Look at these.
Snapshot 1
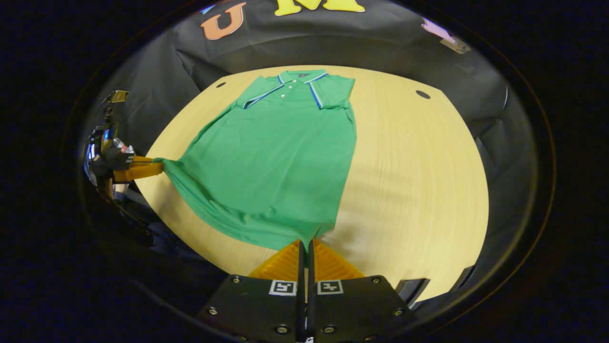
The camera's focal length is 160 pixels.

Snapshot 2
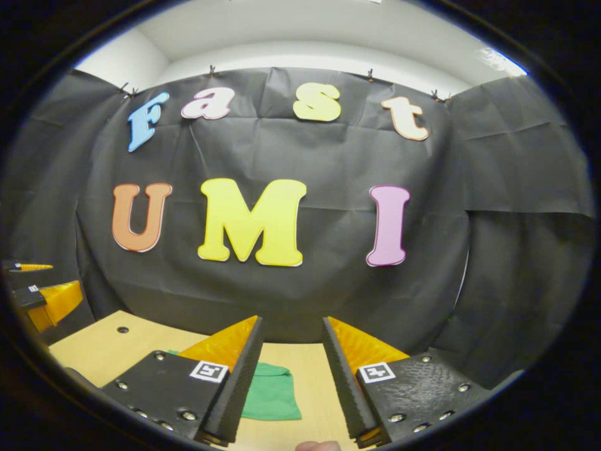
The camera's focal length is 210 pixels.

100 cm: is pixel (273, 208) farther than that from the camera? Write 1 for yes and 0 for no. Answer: 0
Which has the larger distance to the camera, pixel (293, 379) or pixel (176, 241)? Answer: Pixel (176, 241)
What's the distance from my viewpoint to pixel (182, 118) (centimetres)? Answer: Approximately 63.8 cm
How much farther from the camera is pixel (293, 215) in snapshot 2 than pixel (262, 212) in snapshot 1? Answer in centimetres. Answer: 43.8 cm
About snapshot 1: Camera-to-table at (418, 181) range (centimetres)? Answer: Approximately 19.9 cm
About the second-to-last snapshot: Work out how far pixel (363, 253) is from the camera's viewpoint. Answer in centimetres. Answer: Approximately 16.8 cm
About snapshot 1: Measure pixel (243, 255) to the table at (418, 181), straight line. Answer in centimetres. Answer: Approximately 30.2 cm
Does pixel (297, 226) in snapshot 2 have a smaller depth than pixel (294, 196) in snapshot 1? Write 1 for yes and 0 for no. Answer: 0
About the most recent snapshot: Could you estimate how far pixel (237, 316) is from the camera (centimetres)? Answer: Approximately 61.6 cm
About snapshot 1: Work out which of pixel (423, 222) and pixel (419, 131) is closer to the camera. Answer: Pixel (423, 222)
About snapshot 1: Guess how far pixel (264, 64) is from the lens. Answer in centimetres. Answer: Approximately 52.8 cm
